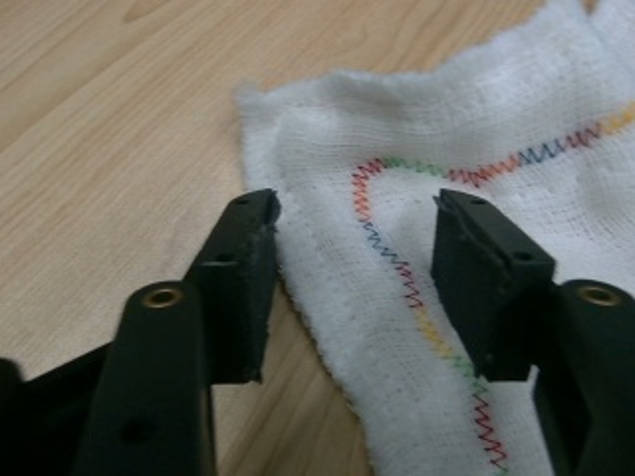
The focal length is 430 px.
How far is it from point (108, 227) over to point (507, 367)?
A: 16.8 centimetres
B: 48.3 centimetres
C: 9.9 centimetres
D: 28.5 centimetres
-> C
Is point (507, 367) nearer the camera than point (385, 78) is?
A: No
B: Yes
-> B
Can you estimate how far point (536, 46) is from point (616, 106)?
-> 2.5 centimetres
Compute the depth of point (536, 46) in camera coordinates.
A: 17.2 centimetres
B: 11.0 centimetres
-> B
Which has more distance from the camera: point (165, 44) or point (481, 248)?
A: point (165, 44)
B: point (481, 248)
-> A
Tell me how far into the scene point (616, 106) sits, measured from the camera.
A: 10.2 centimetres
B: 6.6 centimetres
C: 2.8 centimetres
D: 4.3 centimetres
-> A
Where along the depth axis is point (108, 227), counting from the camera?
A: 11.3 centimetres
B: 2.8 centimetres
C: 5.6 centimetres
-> A
